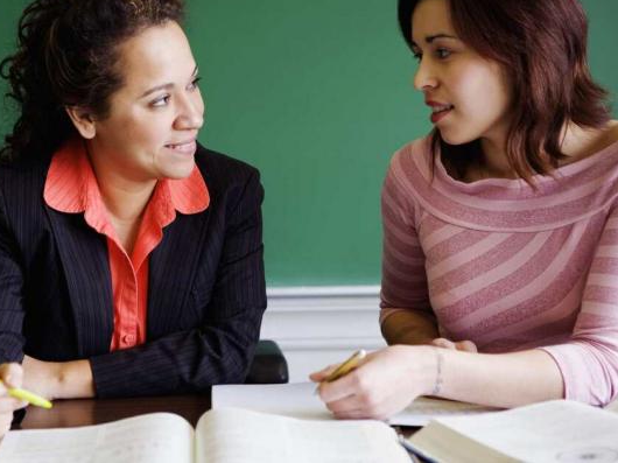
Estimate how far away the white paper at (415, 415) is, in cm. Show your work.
Opposite edges: (211, 390), (491, 411)
Physical size ≈ 37.1 cm
Size in the image = √((491 - 211)² + (411 - 390)²) = 281 px
Focal length ≈ 850 px
Distance from the camera = focal length × physical size / size in the image = 850 × 37.1 / 281 = 112.2 cm
